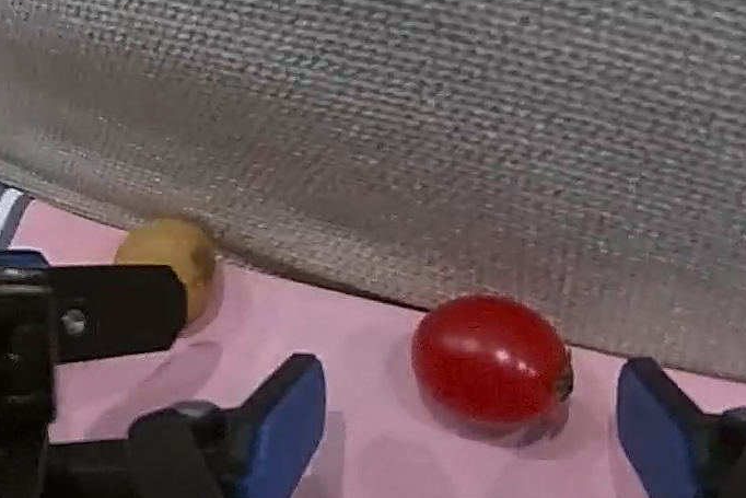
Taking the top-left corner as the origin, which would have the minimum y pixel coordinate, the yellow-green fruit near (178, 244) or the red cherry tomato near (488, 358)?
The yellow-green fruit.
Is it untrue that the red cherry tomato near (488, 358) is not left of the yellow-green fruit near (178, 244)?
No.
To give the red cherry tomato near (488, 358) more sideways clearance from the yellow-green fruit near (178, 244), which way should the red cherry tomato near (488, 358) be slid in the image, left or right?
Right.
